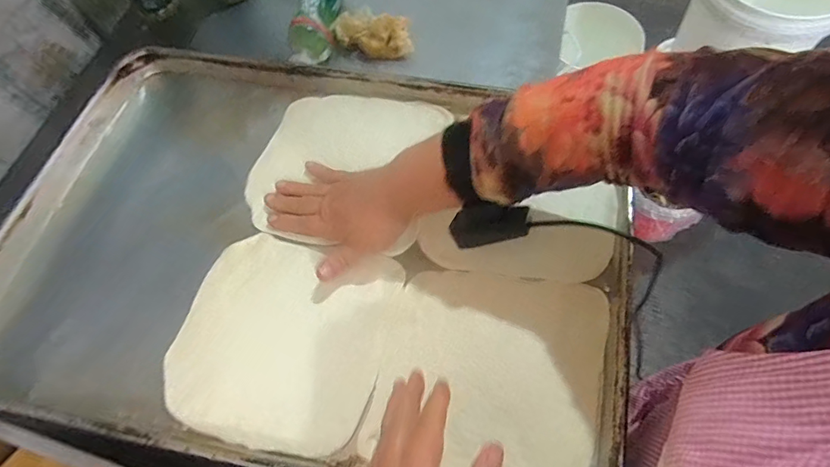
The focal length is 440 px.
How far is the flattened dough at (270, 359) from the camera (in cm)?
40.0
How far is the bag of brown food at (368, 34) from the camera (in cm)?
72.4
